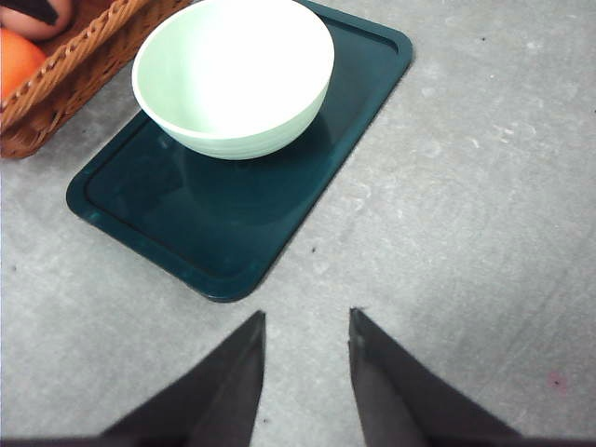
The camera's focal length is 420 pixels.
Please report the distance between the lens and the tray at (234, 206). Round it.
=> around 29 cm
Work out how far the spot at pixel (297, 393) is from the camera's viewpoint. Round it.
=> around 24 cm
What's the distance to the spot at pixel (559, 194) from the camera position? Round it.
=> around 29 cm
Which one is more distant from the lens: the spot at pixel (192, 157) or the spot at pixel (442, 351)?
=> the spot at pixel (192, 157)
